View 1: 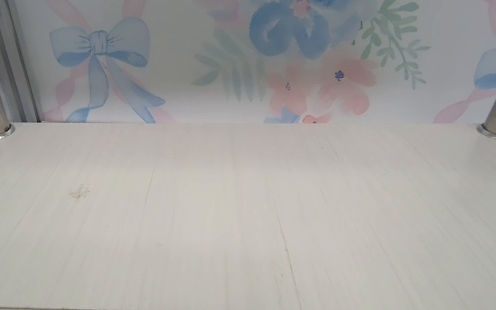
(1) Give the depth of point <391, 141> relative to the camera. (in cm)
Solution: Depth: 31.7 centimetres.
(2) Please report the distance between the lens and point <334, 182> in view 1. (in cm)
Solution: Point <334, 182> in view 1 sits about 26.0 centimetres away.
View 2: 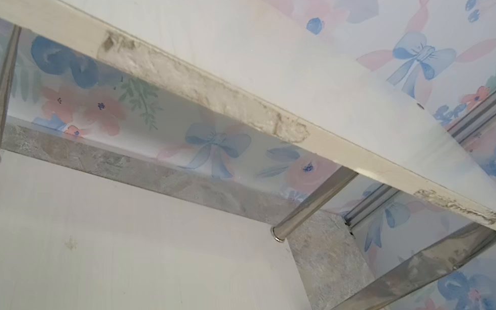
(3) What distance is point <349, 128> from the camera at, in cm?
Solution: That's 22.9 centimetres.
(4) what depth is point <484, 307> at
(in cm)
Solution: Looks like 75.9 centimetres.
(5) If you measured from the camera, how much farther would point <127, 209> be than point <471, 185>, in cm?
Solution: Close to 10.0 centimetres.
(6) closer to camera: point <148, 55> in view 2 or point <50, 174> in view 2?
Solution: Point <148, 55> in view 2.
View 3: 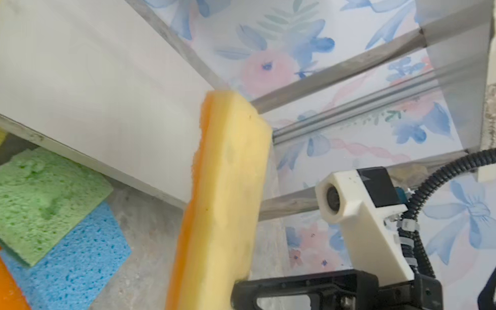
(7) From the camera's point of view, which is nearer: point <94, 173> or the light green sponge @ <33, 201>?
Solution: The light green sponge @ <33, 201> is nearer.
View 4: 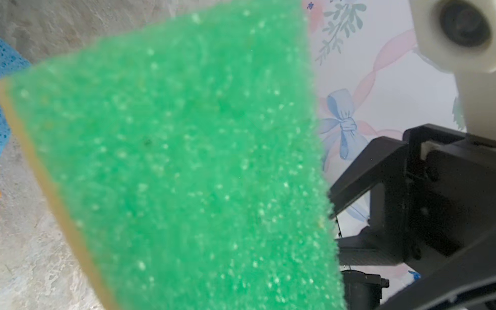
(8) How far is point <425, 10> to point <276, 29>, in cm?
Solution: I'd say 9.2 centimetres.
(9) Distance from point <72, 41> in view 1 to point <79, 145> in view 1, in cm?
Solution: Estimated: 24.0 centimetres.
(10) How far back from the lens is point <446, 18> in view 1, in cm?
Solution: I'd say 46.8 centimetres.
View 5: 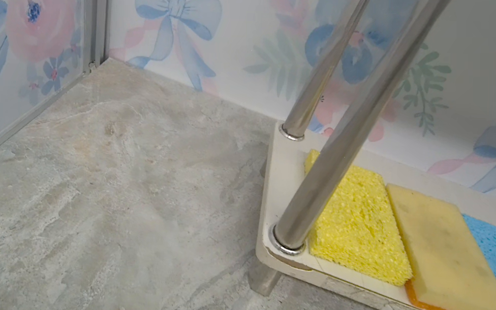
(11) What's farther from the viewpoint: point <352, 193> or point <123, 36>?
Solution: Farther: point <123, 36>
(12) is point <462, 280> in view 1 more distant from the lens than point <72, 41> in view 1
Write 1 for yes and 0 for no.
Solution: 0
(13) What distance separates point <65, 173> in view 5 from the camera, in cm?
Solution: Its depth is about 33.5 centimetres.
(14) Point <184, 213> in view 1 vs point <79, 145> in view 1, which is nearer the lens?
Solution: Point <184, 213> in view 1 is nearer.
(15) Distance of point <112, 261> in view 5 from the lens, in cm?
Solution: It's about 28.2 centimetres away.
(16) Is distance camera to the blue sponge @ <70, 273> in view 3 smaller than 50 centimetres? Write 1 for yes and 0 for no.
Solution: 1
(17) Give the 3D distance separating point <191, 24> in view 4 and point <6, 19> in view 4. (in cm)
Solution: It comes to 27.8 centimetres.
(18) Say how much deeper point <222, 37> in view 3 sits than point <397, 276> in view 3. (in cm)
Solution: 44.6 centimetres.
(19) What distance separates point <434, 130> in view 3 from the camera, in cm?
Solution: Looks like 84.1 centimetres.
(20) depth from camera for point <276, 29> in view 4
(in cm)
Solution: Close to 8.0 centimetres.
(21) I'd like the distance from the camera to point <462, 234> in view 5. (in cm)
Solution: About 33.2 centimetres.
